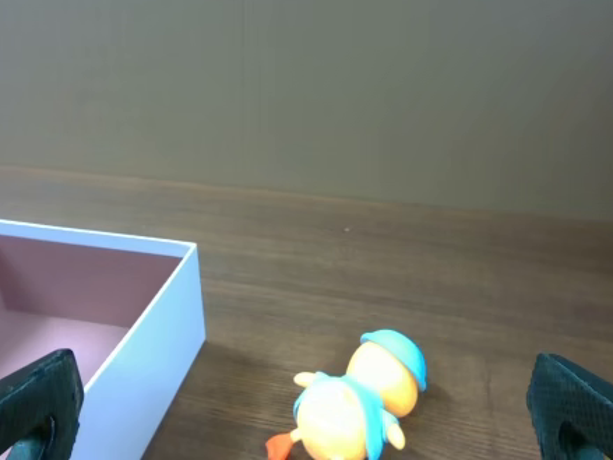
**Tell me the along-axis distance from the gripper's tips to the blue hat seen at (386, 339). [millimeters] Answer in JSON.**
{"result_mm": 174}

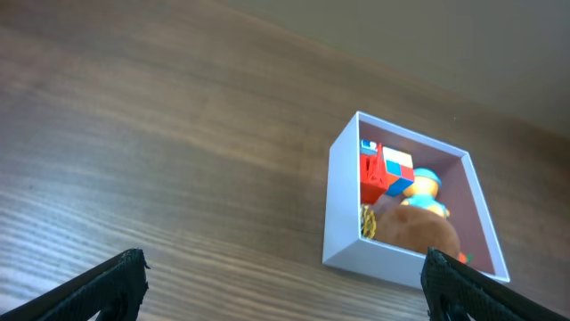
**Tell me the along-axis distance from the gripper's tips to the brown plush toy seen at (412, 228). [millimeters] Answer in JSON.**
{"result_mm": 203}

